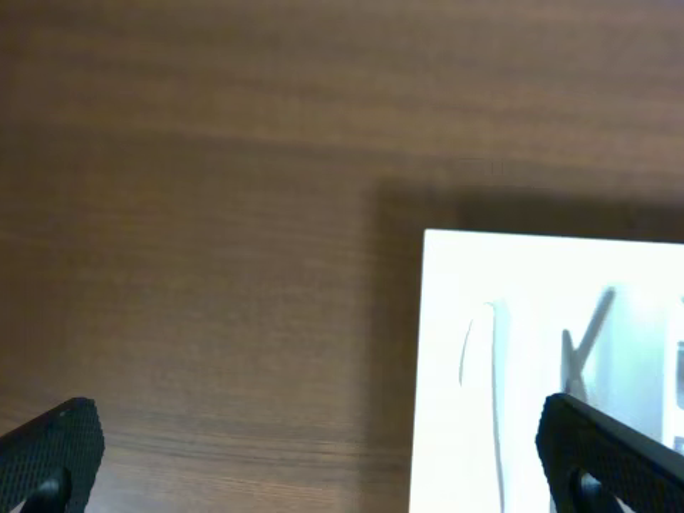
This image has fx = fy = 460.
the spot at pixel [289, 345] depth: 37.6 centimetres
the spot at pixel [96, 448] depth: 9.3 centimetres
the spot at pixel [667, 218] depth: 38.1 centimetres
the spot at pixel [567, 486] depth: 8.7 centimetres
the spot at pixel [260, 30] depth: 38.6 centimetres
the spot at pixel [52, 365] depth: 37.4 centimetres
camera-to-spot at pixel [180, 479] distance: 37.2 centimetres
